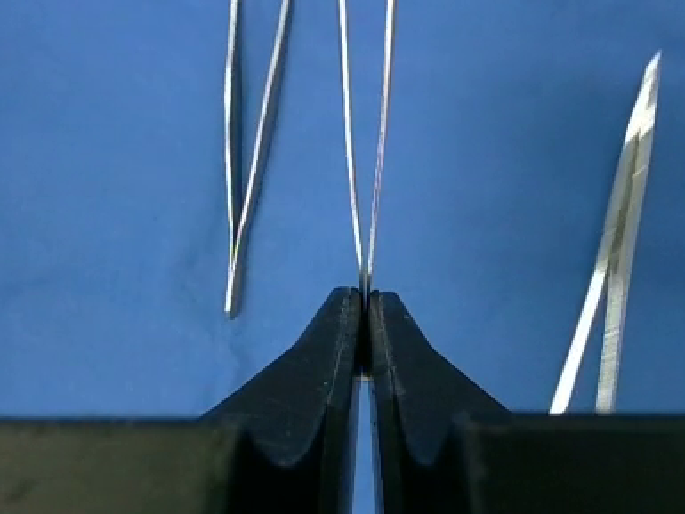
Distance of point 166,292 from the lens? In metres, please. Around 0.255 m.
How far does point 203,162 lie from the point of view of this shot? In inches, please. I'd say 9.5 in.
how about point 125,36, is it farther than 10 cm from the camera yes
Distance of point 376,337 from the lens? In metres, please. It's about 0.114 m away.
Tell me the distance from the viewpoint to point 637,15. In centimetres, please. 19.3 cm.
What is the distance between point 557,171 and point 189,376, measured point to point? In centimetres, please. Just about 14.8 cm.
